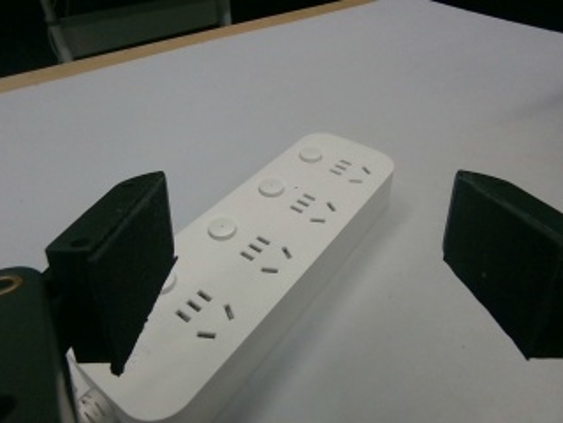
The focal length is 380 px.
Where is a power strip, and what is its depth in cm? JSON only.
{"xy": [263, 249], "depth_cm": 19.5}
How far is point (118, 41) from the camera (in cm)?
169.4
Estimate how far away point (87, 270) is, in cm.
7.0
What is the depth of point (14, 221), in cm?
25.9
